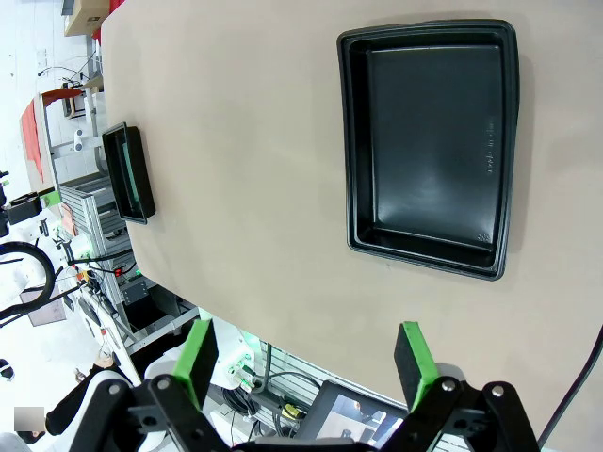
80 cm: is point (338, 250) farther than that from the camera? Nope
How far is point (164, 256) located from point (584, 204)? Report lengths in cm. That's roughly 66 cm.
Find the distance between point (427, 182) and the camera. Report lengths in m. About 0.27 m.
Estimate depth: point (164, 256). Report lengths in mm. Roughly 630 mm.
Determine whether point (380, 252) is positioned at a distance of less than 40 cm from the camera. Yep
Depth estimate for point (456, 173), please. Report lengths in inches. Depth: 10 in.
